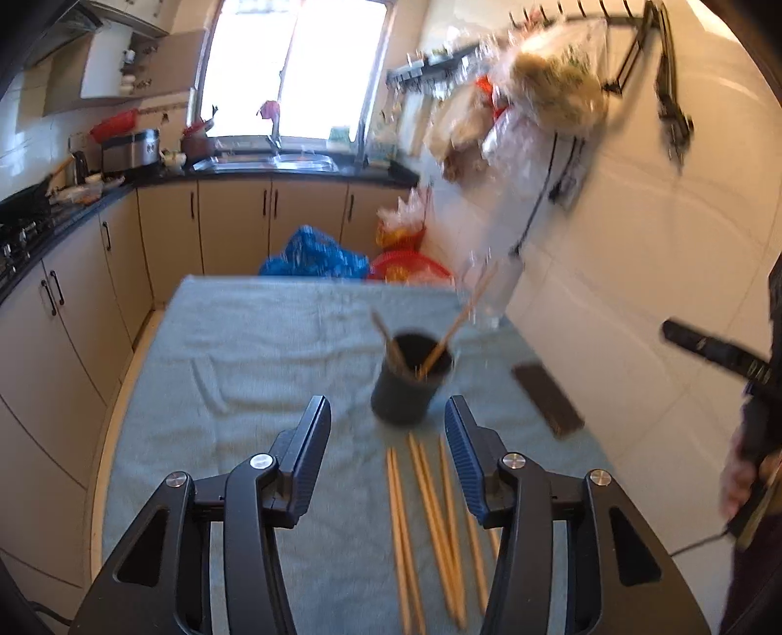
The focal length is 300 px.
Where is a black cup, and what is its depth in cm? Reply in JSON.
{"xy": [400, 400], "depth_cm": 33.8}
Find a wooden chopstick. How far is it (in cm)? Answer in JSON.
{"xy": [389, 459], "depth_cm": 32.8}
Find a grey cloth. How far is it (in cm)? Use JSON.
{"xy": [240, 355], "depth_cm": 39.8}
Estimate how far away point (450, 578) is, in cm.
21.7
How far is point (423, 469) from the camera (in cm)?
32.5
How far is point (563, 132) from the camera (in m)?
0.49
